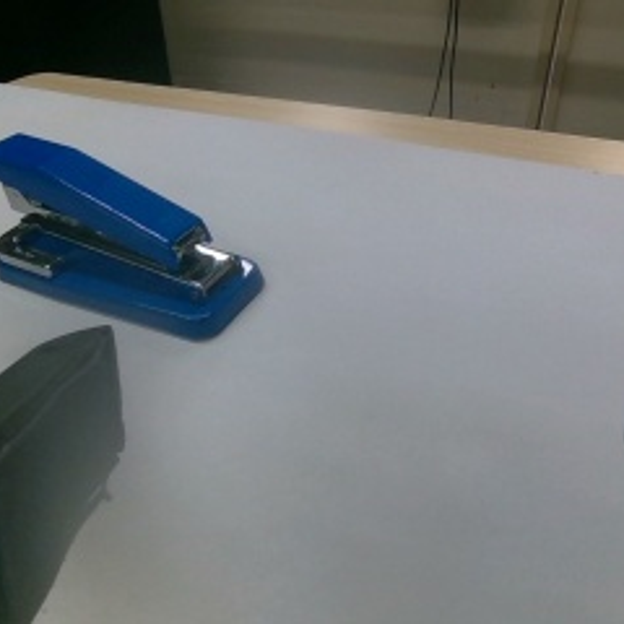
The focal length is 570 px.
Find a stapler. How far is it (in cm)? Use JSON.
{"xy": [107, 250], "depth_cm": 24.7}
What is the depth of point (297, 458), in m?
0.18
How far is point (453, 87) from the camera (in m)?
1.38
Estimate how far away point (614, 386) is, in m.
0.20
